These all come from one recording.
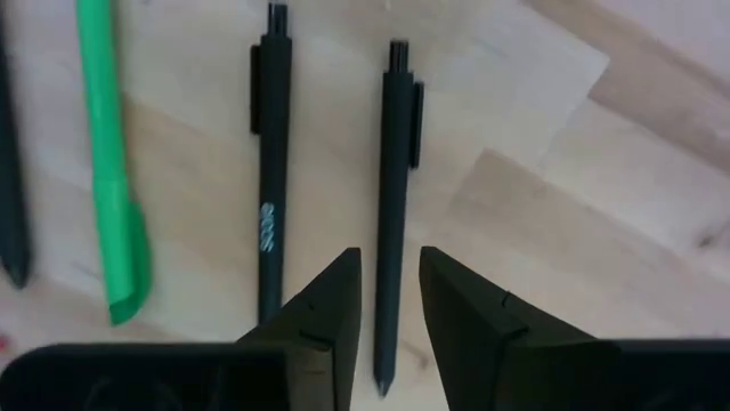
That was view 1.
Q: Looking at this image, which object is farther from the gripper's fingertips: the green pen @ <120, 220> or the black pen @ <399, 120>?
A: green pen
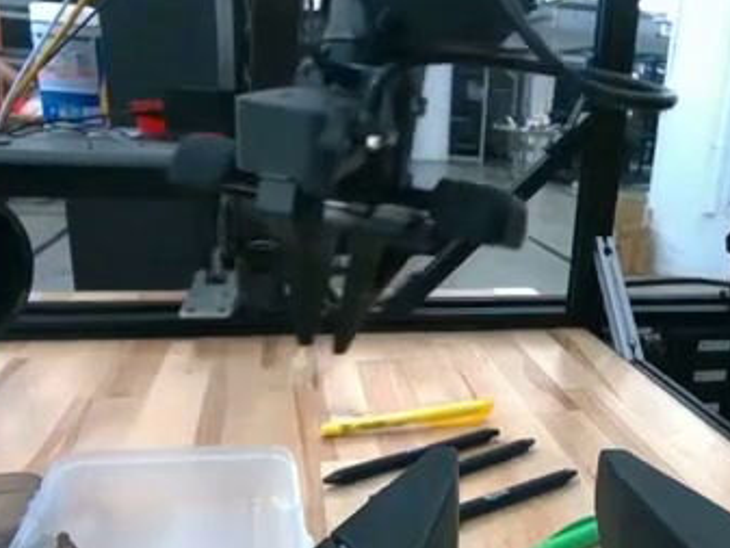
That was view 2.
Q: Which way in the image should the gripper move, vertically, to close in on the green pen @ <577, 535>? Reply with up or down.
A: down
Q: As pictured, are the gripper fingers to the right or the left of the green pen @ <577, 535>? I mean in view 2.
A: left
